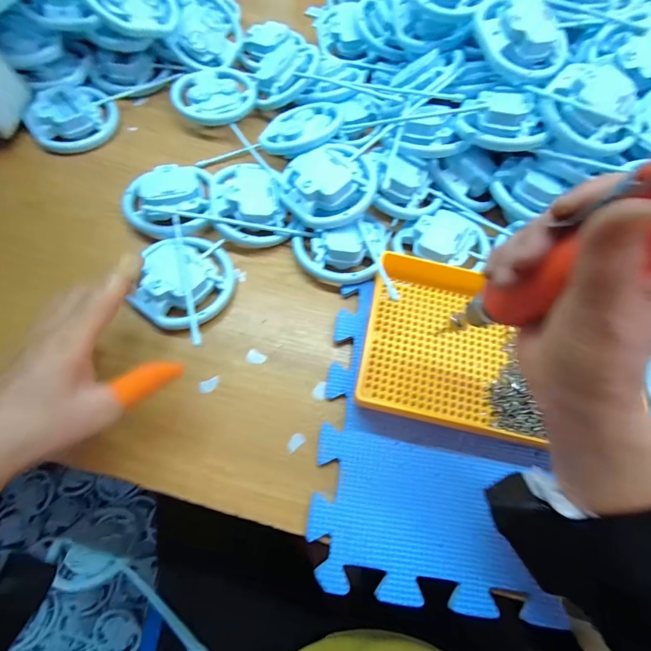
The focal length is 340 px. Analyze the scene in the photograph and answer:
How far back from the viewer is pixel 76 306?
231 mm

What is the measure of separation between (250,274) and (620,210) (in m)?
0.305

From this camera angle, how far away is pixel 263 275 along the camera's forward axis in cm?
36.2

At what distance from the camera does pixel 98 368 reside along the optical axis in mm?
304

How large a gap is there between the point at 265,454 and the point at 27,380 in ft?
0.573

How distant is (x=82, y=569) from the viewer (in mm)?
411

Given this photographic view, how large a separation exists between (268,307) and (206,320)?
0.062m

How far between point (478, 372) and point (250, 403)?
0.213 m

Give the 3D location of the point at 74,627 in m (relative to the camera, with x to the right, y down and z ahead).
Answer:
(-0.564, 0.677, 0.753)

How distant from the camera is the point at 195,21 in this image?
1.531ft

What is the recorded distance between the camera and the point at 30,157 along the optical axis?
0.440 m

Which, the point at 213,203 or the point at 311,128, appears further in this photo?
the point at 311,128

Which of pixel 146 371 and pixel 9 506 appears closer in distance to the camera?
pixel 146 371

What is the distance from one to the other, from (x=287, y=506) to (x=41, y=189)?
1.737 ft

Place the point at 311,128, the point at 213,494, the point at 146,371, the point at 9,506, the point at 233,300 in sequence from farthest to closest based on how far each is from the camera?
the point at 9,506 → the point at 311,128 → the point at 233,300 → the point at 213,494 → the point at 146,371

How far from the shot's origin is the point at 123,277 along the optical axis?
0.243 meters

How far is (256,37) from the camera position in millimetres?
507

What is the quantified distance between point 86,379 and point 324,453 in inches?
7.28

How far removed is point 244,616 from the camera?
480mm

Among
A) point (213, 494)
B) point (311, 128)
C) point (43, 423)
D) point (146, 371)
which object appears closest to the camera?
point (43, 423)

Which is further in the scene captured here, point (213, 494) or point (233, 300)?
point (233, 300)

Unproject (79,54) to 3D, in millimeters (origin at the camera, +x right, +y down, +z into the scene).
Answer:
(-349, -385, 478)

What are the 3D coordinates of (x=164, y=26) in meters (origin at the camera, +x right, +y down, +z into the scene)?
(-0.207, -0.385, 0.432)
